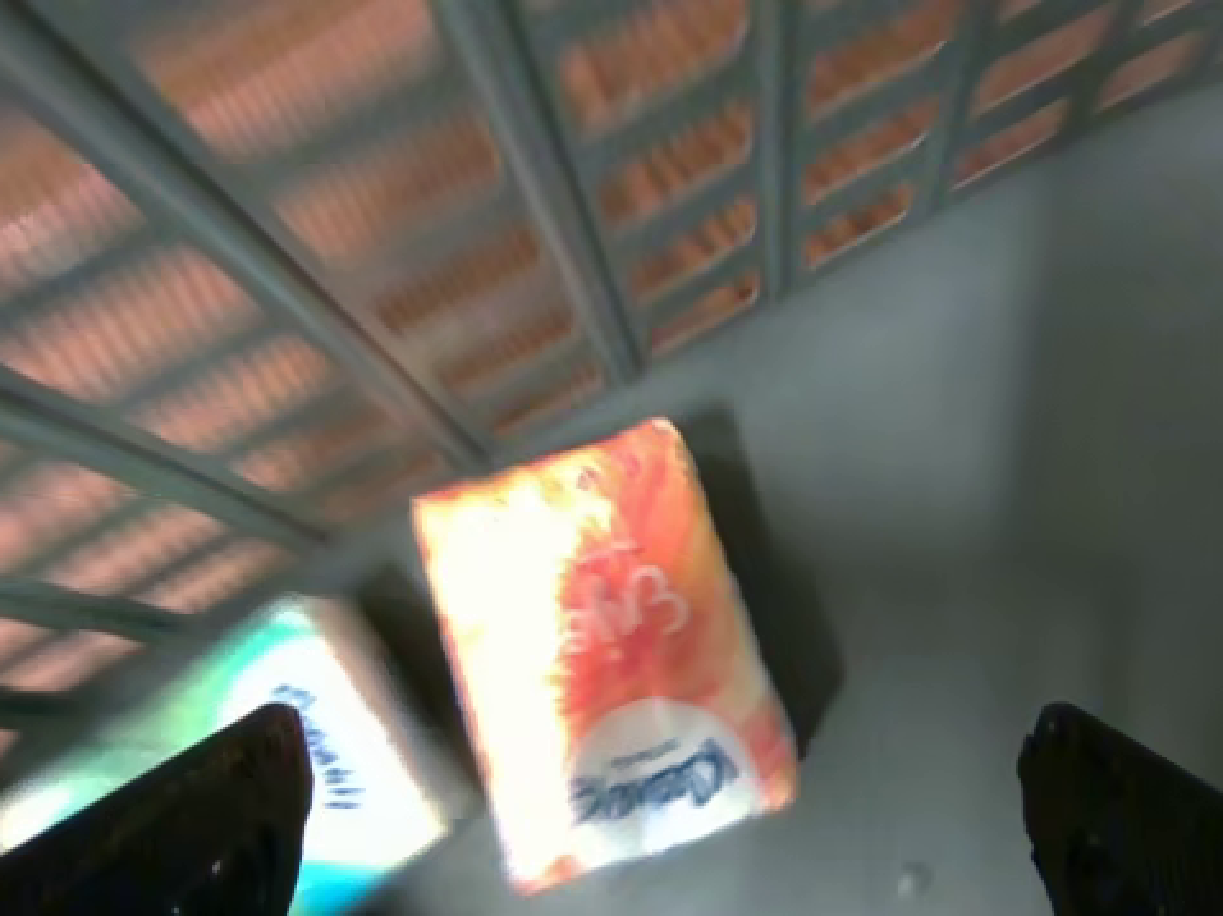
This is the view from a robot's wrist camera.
The width across the snack bag at (620,704) works out to 5 centimeters.
Along the camera's viewing axis, the snack bag at (620,704) is 14 centimeters out.
